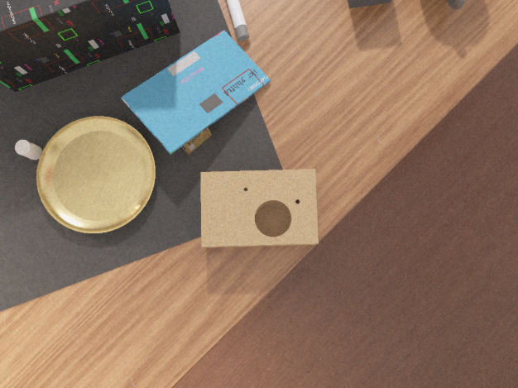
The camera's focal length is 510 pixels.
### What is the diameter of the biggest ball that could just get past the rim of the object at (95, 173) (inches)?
5.3 inches

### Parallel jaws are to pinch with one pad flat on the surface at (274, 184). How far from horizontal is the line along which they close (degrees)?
90°

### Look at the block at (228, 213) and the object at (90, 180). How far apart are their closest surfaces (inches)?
2.2 inches

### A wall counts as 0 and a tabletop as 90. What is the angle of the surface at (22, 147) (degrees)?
90°

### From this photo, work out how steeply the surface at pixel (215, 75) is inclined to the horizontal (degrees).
16°

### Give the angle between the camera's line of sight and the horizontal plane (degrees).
83°

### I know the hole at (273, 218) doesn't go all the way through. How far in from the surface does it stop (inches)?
1.3 inches

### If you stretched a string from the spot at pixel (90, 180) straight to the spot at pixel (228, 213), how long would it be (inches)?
6.8 inches

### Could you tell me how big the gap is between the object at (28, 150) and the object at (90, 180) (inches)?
0.2 inches

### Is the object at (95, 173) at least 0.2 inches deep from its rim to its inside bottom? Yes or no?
Yes

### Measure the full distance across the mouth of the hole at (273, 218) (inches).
1.6 inches

